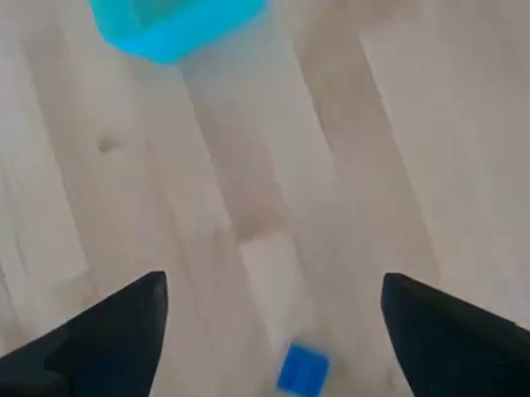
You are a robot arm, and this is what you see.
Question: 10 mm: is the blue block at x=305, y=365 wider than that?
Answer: Yes.

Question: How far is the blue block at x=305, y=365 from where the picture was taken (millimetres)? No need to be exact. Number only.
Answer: 313

